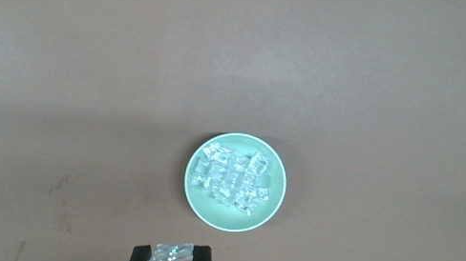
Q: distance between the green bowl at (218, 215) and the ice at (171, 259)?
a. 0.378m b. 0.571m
a

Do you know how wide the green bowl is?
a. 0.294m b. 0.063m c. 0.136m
c

